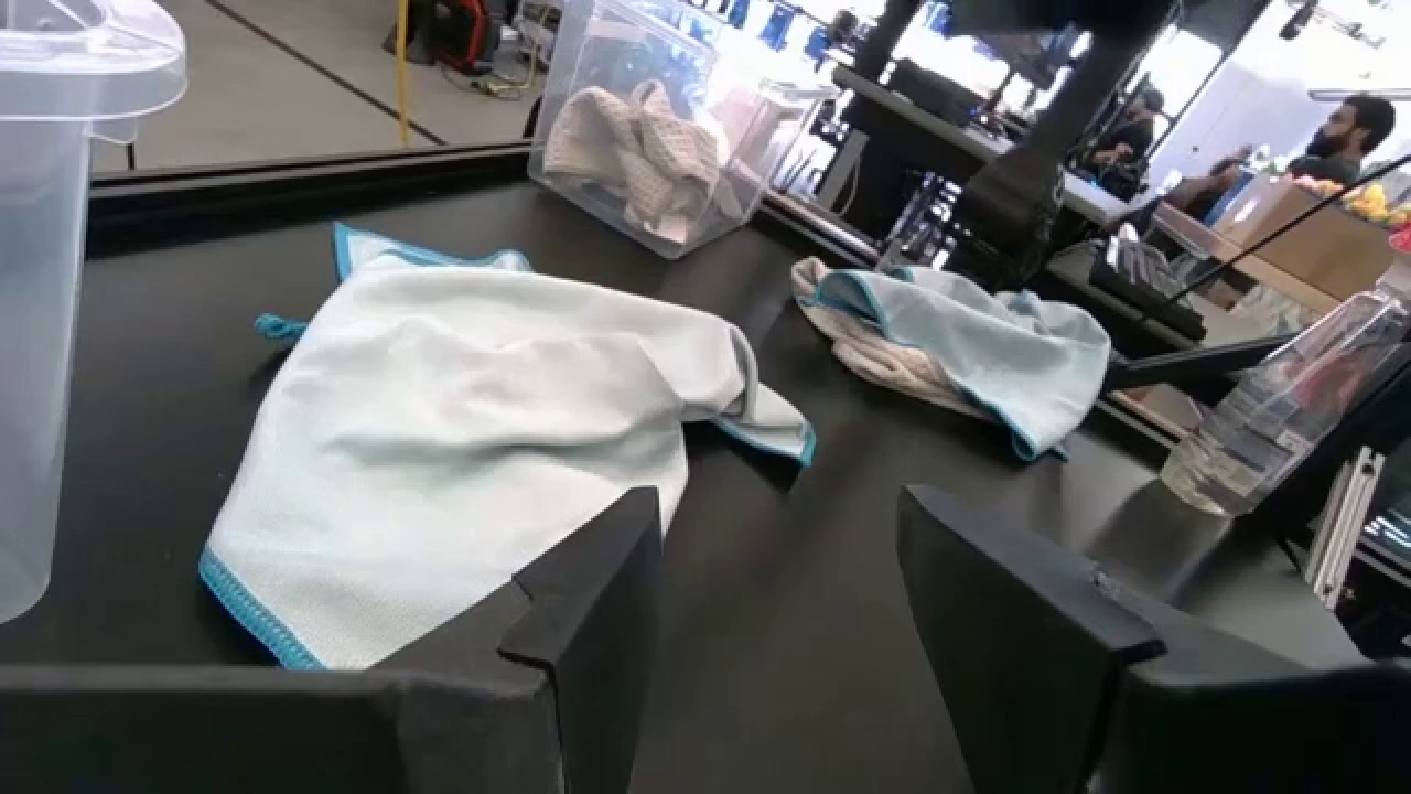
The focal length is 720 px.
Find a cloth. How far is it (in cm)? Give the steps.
Position in the image: (1002, 353)
Edge pixels: (807, 260), (1092, 404)
Span in the image = √((1092 - 807)² + (404 - 260)²) = 319 px
True span ≈ 27.0 cm
Depth = focal length · true span / span in the image = 720 · 27.0 / 319 = 60.9 cm
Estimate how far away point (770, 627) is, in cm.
28.2
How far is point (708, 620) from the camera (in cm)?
27.0
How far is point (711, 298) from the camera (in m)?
0.52
